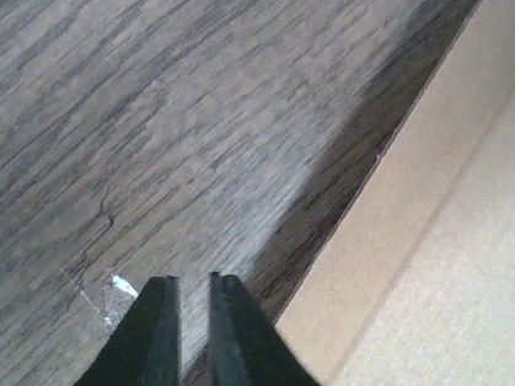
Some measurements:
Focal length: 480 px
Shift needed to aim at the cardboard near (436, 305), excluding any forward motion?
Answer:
Right 72 mm, then down 35 mm
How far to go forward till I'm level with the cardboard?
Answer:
34 mm
